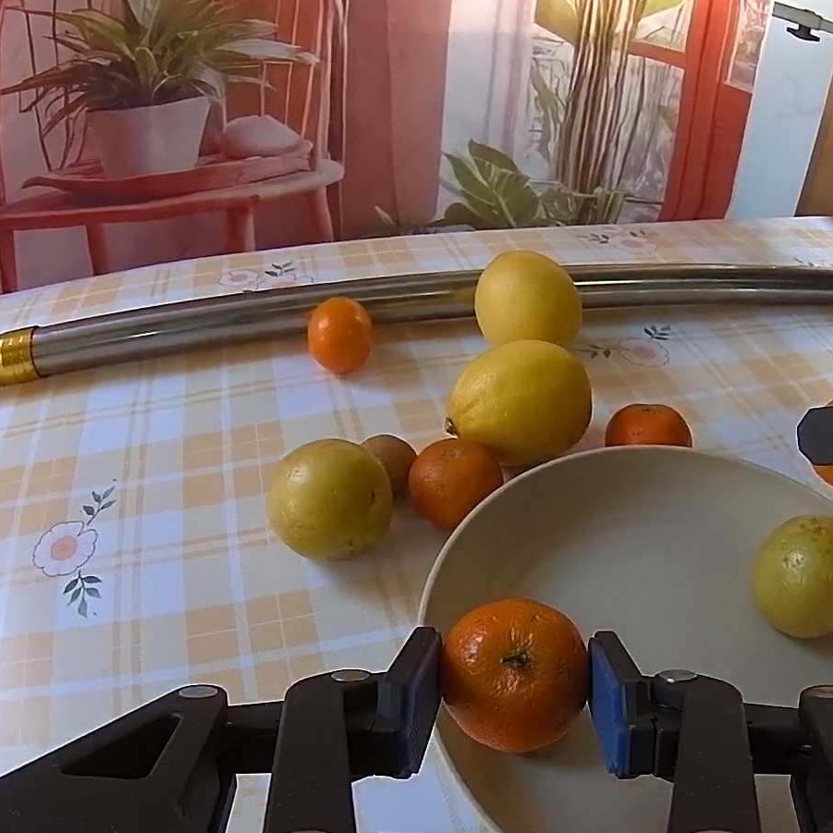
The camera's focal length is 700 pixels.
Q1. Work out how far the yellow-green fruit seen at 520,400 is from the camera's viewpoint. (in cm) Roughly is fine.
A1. About 28 centimetres.

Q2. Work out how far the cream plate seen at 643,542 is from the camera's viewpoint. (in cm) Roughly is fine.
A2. About 28 centimetres.

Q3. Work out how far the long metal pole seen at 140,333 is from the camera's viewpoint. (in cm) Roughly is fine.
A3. About 34 centimetres.

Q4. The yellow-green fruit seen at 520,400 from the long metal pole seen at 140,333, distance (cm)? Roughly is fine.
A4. They're about 22 centimetres apart.

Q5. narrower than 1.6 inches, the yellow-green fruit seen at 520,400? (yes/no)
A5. No.

